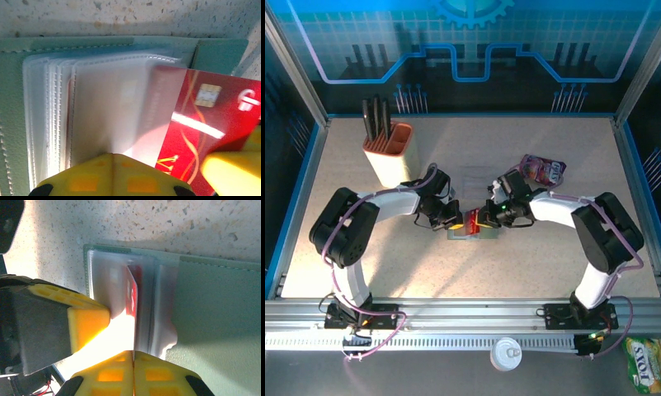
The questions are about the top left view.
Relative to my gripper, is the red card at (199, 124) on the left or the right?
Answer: right
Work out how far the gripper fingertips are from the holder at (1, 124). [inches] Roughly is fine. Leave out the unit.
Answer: 2
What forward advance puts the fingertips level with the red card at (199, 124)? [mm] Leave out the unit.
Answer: 10
